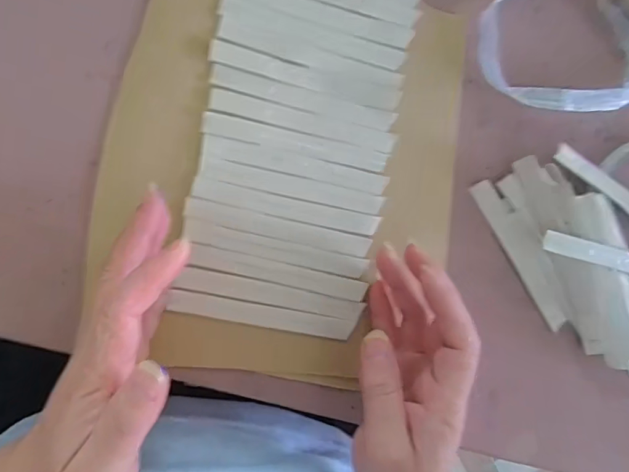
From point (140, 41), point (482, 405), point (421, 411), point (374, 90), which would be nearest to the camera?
point (421, 411)

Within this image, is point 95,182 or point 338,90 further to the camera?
point 338,90

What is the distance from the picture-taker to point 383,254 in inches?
11.59

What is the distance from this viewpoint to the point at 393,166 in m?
0.311

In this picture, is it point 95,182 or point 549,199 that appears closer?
point 95,182

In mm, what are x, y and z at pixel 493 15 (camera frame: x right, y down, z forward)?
(113, -141, 313)

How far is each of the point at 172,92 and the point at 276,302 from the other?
14.2 cm

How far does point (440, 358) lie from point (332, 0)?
0.217 m

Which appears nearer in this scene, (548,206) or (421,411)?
(421,411)

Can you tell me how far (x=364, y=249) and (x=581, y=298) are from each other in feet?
0.492

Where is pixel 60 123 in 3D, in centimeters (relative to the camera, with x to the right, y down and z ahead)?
(-14.8, -6.6, 26.8)

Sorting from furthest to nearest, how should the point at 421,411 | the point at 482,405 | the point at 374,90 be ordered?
1. the point at 482,405
2. the point at 374,90
3. the point at 421,411

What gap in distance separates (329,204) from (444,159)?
0.081 meters

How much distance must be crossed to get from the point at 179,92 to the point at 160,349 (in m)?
0.151

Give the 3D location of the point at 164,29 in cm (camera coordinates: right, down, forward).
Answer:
(-8.9, -12.3, 27.7)

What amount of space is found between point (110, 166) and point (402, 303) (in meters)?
0.190

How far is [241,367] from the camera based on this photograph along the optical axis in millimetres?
297

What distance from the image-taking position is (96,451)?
197 mm

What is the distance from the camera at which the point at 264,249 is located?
11.74 inches

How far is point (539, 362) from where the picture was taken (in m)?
0.346

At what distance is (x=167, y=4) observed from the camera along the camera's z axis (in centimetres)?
27.6

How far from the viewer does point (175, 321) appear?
0.917 ft

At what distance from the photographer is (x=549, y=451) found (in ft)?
1.158
